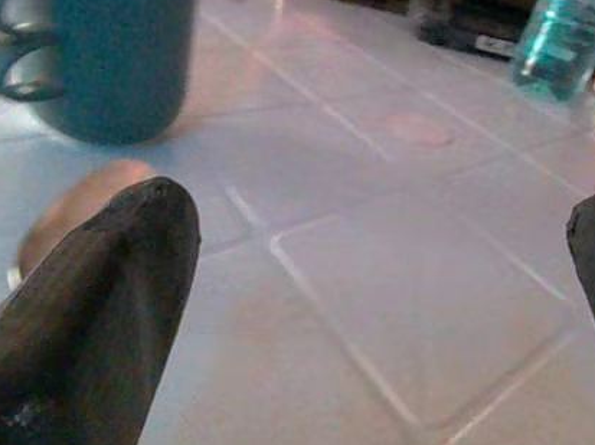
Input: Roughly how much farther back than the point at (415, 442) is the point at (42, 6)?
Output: 5.4 centimeters.
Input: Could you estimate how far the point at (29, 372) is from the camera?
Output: 6.0 centimeters.
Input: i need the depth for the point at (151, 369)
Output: 8.5 centimeters.
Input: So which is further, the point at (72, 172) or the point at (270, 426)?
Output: The point at (72, 172).
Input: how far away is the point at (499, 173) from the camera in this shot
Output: 35.4 centimeters.
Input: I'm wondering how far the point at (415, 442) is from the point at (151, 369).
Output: 12.3 centimeters.
